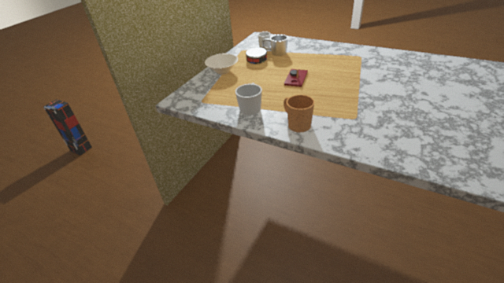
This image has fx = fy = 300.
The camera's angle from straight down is 50 deg.
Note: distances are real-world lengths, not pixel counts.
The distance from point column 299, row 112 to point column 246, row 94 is 9.1 inches.
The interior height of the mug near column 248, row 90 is 2.5 inches.
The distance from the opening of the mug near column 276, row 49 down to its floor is 2.4 inches.
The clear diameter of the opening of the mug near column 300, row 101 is 2.8 inches.
